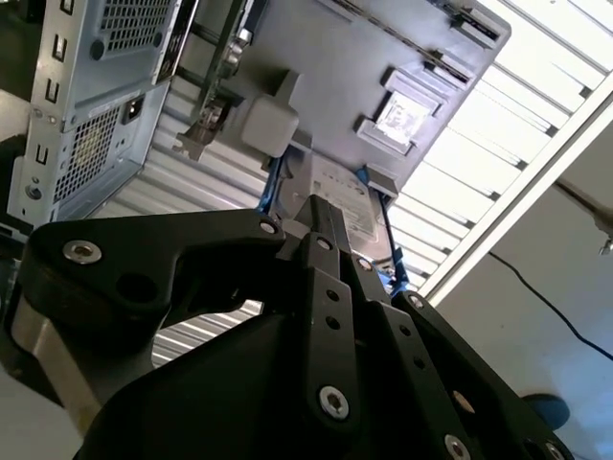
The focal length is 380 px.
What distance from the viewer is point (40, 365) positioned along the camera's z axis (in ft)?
0.235

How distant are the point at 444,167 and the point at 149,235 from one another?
349mm

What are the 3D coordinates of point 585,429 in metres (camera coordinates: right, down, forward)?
(1.466, 1.048, 1.964)

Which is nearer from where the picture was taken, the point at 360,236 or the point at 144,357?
the point at 144,357

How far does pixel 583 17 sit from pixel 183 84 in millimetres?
347

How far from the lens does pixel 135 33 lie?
8.91 inches

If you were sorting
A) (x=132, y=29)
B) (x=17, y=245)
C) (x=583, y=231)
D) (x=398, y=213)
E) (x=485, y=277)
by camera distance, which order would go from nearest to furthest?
(x=132, y=29)
(x=17, y=245)
(x=398, y=213)
(x=583, y=231)
(x=485, y=277)

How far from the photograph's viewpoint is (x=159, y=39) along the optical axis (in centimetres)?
26.7

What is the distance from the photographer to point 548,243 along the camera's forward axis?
125.5 centimetres

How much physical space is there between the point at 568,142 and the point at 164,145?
399mm

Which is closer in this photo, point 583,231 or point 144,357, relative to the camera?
point 144,357

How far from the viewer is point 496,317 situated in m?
1.538

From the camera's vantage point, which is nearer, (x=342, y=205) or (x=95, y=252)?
(x=95, y=252)

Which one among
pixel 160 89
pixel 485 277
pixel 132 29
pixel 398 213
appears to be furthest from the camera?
pixel 485 277

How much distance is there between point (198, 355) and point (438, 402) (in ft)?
0.151

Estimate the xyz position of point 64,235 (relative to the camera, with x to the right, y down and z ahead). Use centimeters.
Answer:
(-4.6, 0.1, 7.2)

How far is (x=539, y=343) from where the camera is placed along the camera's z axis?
5.308 ft

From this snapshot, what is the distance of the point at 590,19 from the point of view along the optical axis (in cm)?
31.1

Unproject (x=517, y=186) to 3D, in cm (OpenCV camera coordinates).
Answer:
(21.9, -4.4, 38.8)

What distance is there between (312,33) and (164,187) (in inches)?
8.46

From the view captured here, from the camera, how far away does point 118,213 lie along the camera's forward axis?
0.420 meters

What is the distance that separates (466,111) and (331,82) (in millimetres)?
129

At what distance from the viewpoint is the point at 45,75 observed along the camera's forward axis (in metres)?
0.183
